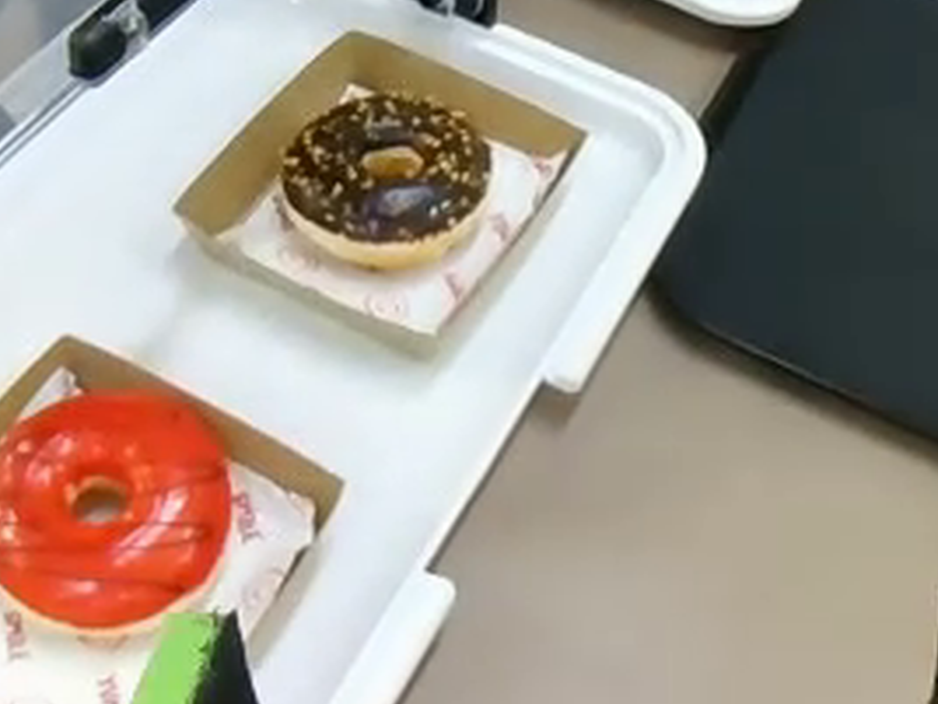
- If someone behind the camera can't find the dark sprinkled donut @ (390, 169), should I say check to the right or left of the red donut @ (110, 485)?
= right
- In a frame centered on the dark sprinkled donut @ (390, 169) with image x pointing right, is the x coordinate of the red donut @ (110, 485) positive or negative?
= negative
